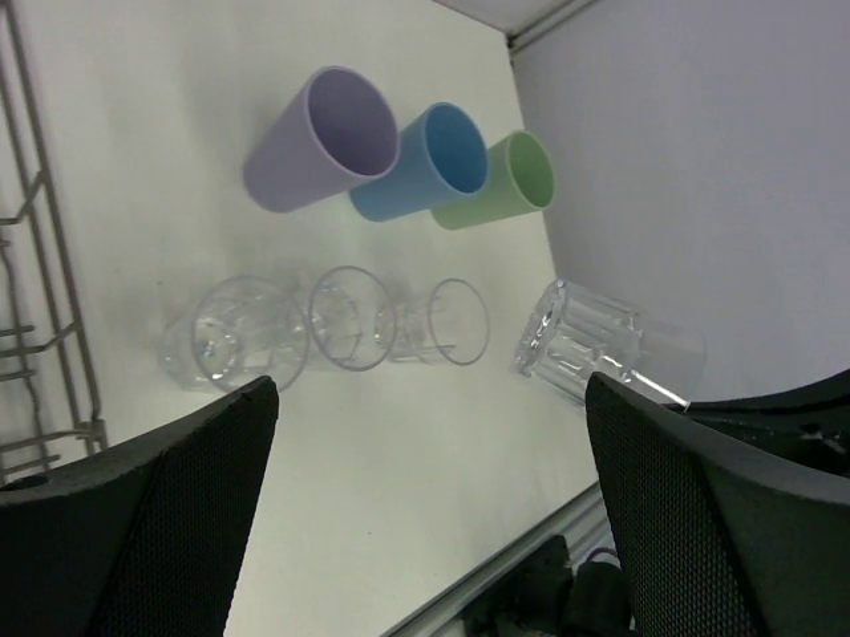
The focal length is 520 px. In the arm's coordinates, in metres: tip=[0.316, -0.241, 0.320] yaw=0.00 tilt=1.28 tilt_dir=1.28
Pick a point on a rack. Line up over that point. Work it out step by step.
Rack: pixel (21, 352)
Spot straight below the gripper: (125, 437)
Offset right in the picture ~ -0.067 m
Offset up in the picture ~ 0.049 m
Picture right, in the arm's axes = (cos(yaw), sin(yaw)) = (cos(0.00), sin(0.00)) = (1.000, 0.000)
Picture up, in the arm's axes = (-sin(yaw), cos(yaw)) = (0.000, 1.000)
Move = offset right * picture right + offset up * picture up = -0.067 * (1.000, 0.000) + 0.049 * (0.000, 1.000) = (-0.067, 0.049) m
Target = tip + move = (0.316, -0.241) + (-0.067, 0.049) = (0.249, -0.192) m
Distance to move = sqrt((-0.067)**2 + 0.049**2) = 0.083 m
Lined up to begin with (within 0.02 m)? 0.083 >= 0.02, so no
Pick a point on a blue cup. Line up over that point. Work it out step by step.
Blue cup: pixel (429, 182)
Spot straight below the gripper: (125, 437)
Offset right in the picture ~ 0.175 m
Offset up in the picture ~ 0.218 m
Picture right, in the arm's axes = (cos(yaw), sin(yaw)) = (cos(0.00), sin(0.00)) = (1.000, 0.000)
Picture up, in the arm's axes = (-sin(yaw), cos(yaw)) = (0.000, 1.000)
Move = offset right * picture right + offset up * picture up = 0.175 * (1.000, 0.000) + 0.218 * (0.000, 1.000) = (0.175, 0.218) m
Target = tip + move = (0.316, -0.241) + (0.175, 0.218) = (0.491, -0.023) m
Distance to move = sqrt(0.175**2 + 0.218**2) = 0.280 m
Lined up to begin with (within 0.02 m)? 0.280 >= 0.02, so no
